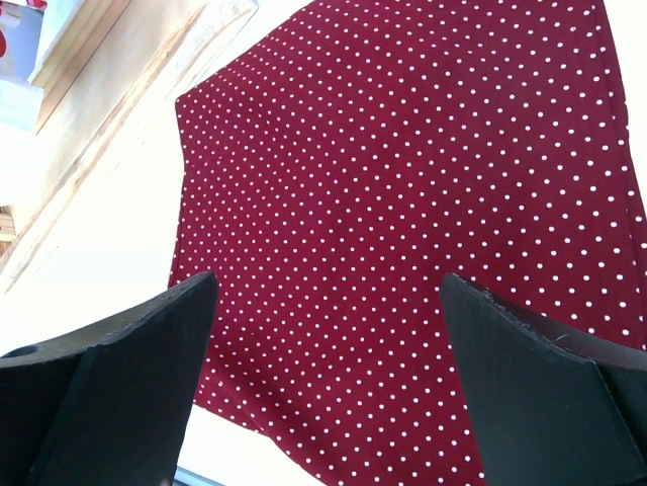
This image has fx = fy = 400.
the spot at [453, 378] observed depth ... 282 millimeters
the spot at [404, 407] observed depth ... 292 millimeters
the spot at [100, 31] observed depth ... 583 millimeters
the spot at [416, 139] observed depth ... 316 millimeters
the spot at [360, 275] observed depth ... 327 millimeters
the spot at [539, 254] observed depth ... 268 millimeters
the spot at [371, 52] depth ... 337 millimeters
